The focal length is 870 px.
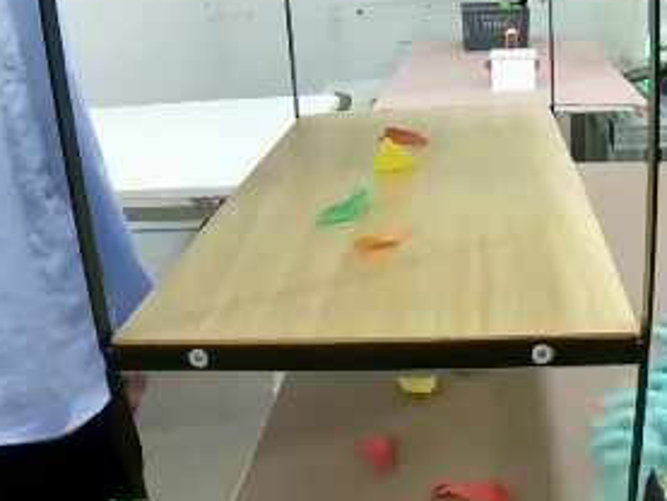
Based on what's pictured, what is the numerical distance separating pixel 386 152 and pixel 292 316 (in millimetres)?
228

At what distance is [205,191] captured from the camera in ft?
3.550

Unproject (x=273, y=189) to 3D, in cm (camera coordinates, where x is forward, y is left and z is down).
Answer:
(49.3, 3.4, -3.5)

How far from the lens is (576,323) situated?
30.5 cm

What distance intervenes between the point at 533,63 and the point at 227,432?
3.860ft

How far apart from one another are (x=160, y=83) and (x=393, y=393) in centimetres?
256.6

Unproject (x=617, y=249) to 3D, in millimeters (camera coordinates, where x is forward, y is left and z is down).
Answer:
(783, -266, -2)

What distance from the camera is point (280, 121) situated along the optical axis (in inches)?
56.67

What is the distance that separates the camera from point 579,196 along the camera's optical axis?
0.433m

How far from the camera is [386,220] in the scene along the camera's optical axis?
0.424 meters

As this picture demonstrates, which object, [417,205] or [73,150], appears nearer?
[73,150]

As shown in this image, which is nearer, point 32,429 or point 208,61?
point 32,429

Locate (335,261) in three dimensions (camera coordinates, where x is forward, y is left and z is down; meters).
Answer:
(0.382, -0.001, 0.005)

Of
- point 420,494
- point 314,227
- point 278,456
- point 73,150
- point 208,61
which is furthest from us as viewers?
point 208,61

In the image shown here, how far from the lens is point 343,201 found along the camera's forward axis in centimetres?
46.2

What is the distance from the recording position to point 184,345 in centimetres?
32.2

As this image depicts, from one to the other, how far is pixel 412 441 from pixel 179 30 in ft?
9.335

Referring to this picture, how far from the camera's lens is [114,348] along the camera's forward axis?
0.326m

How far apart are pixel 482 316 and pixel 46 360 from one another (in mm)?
293

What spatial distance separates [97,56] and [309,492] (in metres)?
2.251

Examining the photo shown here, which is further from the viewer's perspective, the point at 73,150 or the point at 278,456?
the point at 278,456

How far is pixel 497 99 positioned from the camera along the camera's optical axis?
6.026 ft

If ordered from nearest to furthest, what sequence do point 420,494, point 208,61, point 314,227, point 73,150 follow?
point 73,150 < point 314,227 < point 420,494 < point 208,61
